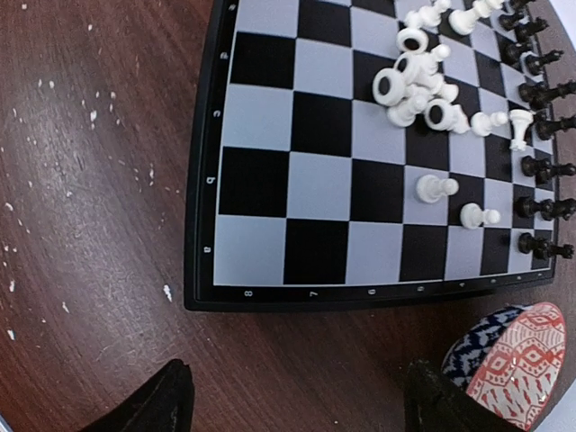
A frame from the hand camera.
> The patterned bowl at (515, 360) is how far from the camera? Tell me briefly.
0.117 meters from the camera.
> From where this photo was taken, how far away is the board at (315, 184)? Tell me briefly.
Its depth is about 0.146 meters.
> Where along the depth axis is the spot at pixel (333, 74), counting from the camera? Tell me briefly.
Approximately 0.148 meters.
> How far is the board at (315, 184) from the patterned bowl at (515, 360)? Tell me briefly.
It's about 0.141 meters.
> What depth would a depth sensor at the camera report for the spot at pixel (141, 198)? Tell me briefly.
Looks like 0.143 meters.
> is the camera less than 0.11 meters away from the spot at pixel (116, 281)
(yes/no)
no
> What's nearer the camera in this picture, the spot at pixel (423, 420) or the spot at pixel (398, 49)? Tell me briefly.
The spot at pixel (423, 420) is the nearer one.
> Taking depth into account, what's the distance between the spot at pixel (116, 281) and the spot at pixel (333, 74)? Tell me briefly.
Looks like 0.157 meters.
